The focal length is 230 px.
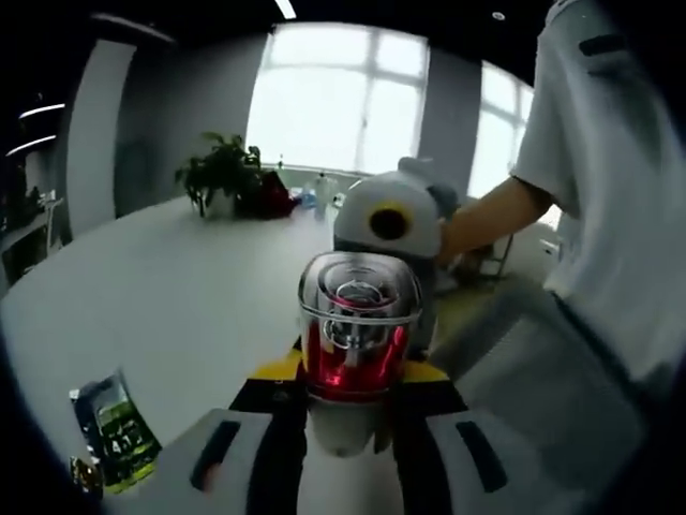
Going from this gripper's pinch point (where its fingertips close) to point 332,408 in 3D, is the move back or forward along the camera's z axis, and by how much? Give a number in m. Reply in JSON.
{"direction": "back", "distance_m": 0.040}

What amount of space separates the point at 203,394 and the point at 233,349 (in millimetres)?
88

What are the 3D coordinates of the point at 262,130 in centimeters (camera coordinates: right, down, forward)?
(-89.9, -133.0, 198.8)

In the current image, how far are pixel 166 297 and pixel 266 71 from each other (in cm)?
254.9

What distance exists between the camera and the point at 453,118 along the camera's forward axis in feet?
6.30

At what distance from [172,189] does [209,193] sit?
2199 millimetres

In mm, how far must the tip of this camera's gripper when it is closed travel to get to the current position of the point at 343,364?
45

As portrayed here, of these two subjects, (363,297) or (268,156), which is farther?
(268,156)

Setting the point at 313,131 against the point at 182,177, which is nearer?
the point at 182,177

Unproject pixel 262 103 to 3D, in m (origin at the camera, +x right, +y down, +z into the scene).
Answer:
(-0.905, -1.621, 1.867)

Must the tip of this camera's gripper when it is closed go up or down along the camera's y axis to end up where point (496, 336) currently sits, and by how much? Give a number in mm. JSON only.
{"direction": "down", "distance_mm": 32}

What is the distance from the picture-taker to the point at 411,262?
15.9 cm

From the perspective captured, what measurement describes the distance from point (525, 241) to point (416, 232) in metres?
3.12

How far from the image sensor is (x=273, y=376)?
0.09 m

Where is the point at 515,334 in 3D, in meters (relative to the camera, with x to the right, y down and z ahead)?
(0.173, 0.079, 0.179)

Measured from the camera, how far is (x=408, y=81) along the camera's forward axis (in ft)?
5.94

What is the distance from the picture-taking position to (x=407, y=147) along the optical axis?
2.12 m

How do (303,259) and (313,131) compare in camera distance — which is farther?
(313,131)

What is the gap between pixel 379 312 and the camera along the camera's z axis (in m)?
0.08

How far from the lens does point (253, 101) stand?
184.6 cm

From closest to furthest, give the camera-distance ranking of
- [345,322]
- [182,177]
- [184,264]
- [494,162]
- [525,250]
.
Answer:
[345,322], [184,264], [182,177], [494,162], [525,250]

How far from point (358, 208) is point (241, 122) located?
252.3 cm

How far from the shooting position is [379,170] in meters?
2.22

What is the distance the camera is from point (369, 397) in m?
0.08

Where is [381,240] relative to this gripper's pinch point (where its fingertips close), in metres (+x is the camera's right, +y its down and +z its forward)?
(0.025, -0.062, 0.027)

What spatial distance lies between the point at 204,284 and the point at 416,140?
232.1cm

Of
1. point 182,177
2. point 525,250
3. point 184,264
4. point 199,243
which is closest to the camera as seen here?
point 184,264
